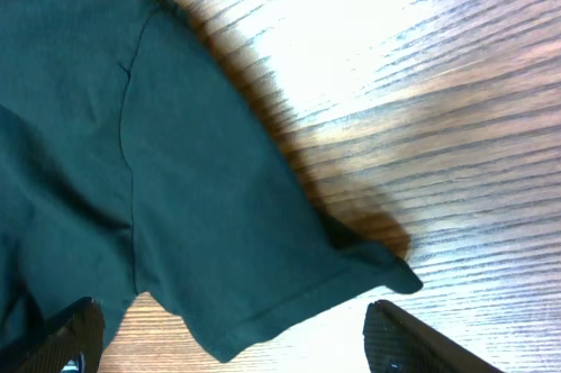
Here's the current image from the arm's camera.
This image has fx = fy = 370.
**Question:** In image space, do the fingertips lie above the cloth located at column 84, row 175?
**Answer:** No.

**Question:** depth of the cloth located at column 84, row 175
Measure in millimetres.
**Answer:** Approx. 223 mm.

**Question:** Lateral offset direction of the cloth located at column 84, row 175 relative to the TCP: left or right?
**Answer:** Left.

